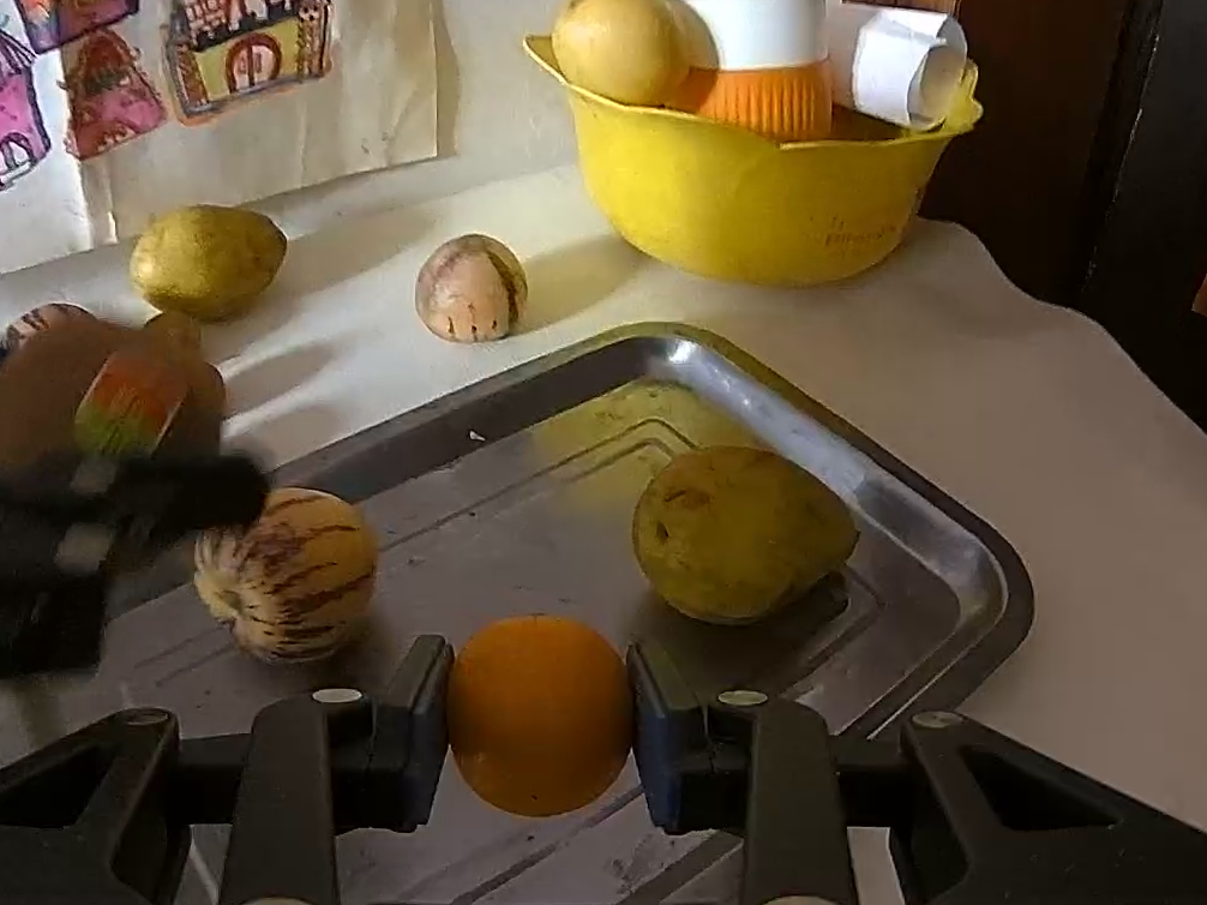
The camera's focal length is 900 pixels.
open gripper how much for the yellow fruit at column 733, row 532? I need it in millimetres. -> 55 mm
Say the depth of the striped melon at column 293, row 581. I need it in millimetres. -> 235 mm
depth from camera for the yellow fruit at column 733, row 532
I need it in millimetres. -> 242 mm
What's the 3D distance the yellow bowl at column 720, row 202 to the yellow fruit at column 733, row 532? I need it in millimetres. -> 173 mm
At what distance from the camera does the yellow bowl appear? I need it in millimetres. -> 359 mm
what is distance between the metal tray at column 500, row 493 and the striped melon at column 293, row 581
I need it in millimetres. -> 101 mm
